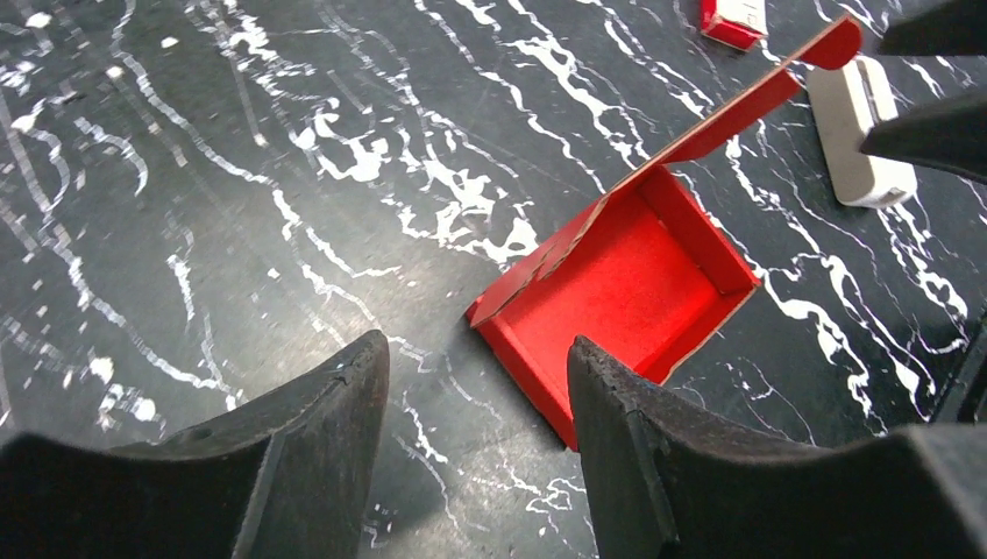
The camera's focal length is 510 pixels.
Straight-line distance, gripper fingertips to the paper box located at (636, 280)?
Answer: 5.5 inches away.
